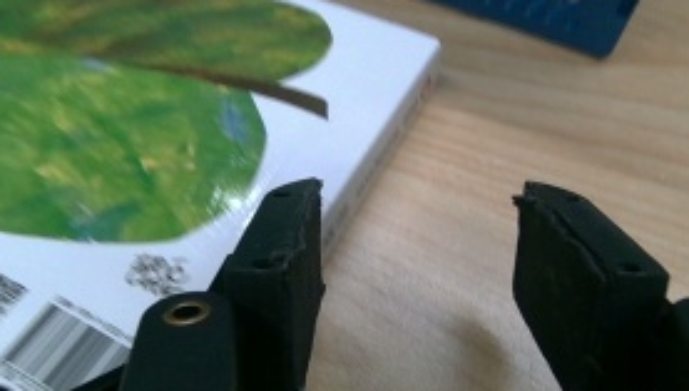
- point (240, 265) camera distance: 71 millimetres
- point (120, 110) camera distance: 119 millimetres
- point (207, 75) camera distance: 127 millimetres
